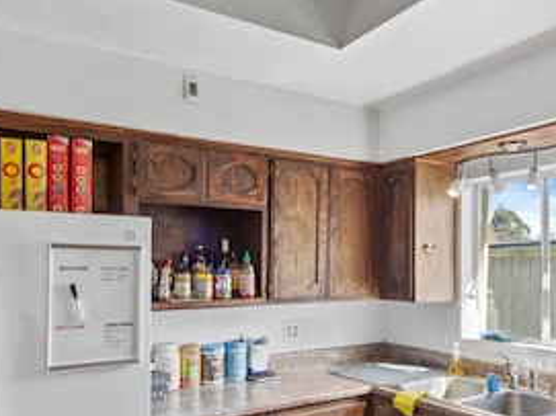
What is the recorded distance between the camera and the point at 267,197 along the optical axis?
109 inches

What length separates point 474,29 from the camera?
2.11 meters

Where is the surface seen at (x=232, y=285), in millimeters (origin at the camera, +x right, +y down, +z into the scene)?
(-217, 412, 2726)

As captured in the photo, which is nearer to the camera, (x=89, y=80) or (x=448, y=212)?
(x=89, y=80)

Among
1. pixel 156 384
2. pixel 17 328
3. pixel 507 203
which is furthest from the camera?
pixel 507 203

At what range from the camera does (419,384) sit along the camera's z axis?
2.50 metres

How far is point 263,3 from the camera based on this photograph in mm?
2157

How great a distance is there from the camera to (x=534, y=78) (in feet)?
7.54

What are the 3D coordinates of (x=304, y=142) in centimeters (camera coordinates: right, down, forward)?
(16, -33, 295)

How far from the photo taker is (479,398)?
2.32m

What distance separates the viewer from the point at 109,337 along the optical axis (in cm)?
177

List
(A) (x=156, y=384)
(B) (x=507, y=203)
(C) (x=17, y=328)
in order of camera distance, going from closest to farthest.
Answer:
1. (C) (x=17, y=328)
2. (A) (x=156, y=384)
3. (B) (x=507, y=203)

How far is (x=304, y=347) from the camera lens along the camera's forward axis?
2.98 metres

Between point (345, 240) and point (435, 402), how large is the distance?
1098 millimetres

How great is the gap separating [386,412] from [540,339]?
2.82 feet

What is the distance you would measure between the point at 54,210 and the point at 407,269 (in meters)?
1.72

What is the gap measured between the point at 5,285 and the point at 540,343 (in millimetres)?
2284

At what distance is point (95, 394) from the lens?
1.71 meters

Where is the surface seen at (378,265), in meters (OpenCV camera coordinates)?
(0.60, 0.35, 3.05)

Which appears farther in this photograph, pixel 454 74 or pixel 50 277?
pixel 454 74

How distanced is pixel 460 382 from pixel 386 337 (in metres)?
0.71

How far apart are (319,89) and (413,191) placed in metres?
0.73
